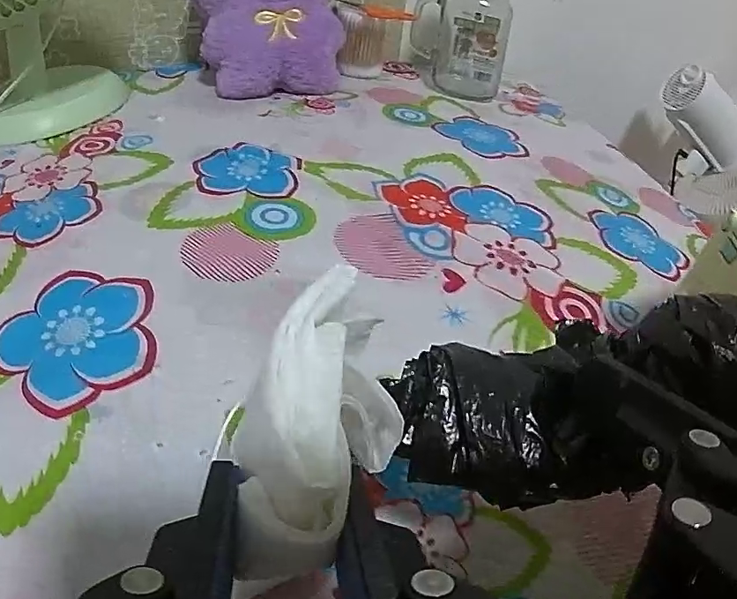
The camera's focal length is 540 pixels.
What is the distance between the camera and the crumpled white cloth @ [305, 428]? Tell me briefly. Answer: Estimated at 10.0 cm.
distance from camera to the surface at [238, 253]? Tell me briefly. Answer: About 28.5 cm.
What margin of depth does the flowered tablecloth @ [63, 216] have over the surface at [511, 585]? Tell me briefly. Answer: The flowered tablecloth @ [63, 216] sits 13.1 cm further back.
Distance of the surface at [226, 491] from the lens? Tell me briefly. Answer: It's 9.7 cm away.
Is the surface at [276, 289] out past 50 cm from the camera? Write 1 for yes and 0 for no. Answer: 0
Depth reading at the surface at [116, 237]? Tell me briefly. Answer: 28.6 cm or so.
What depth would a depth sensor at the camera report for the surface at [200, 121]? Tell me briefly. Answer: The camera is 42.3 cm from the surface at [200, 121].
